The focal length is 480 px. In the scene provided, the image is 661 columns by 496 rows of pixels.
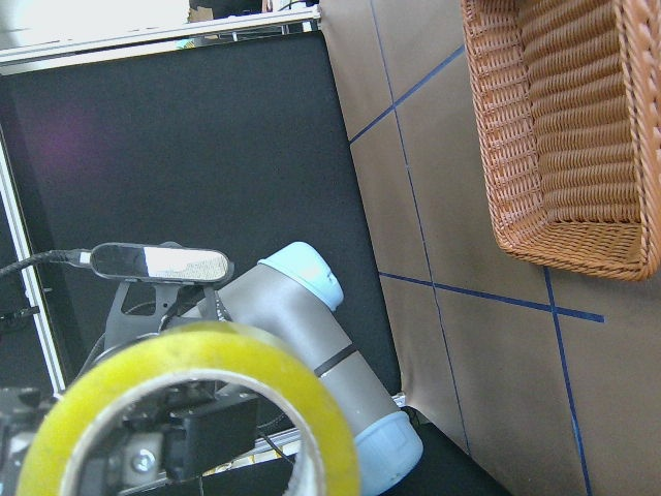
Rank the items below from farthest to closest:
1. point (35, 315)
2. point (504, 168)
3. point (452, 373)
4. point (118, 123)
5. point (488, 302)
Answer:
point (118, 123) > point (35, 315) > point (452, 373) > point (488, 302) > point (504, 168)

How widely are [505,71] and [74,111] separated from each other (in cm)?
114.0

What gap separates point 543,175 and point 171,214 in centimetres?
101.9

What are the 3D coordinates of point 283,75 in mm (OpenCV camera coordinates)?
(-139, -492, 1376)

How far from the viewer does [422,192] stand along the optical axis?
985 millimetres

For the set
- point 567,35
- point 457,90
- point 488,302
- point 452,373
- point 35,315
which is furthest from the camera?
point 35,315

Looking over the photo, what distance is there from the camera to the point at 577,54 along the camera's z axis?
0.504 meters

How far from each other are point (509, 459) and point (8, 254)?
4.131 ft

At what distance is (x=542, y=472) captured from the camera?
0.782 metres

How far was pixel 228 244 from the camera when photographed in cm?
136.0

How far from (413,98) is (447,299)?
1.339 feet

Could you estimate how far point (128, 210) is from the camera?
4.281 ft

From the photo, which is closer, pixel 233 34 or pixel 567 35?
pixel 567 35

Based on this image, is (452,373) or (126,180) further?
(126,180)

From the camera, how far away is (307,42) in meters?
1.386

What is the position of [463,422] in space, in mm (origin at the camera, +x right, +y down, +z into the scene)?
(293, 391, 1064)

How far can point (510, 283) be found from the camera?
0.747 metres

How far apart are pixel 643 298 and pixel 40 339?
1.296 metres

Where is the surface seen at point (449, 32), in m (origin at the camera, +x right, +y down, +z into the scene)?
(0.184, -0.334, 0.745)

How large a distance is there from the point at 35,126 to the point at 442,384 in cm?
123.1

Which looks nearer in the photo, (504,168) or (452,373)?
(504,168)

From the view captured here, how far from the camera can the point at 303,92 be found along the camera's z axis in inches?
54.66

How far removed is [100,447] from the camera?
227 mm
